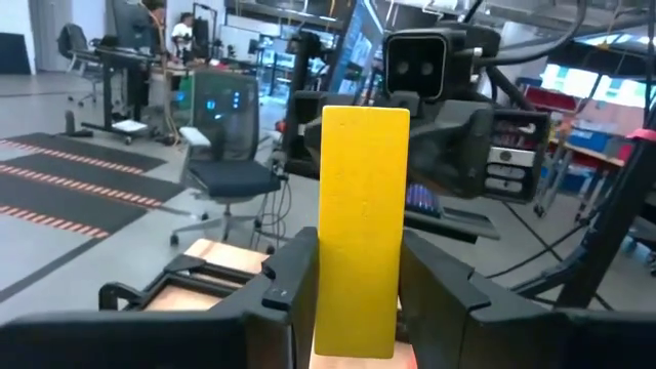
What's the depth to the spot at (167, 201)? Estimated at 2.82m.
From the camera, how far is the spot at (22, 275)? It's about 1.72m away.
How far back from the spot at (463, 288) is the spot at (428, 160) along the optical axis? The spot at (428, 160) sits 0.11m further back.
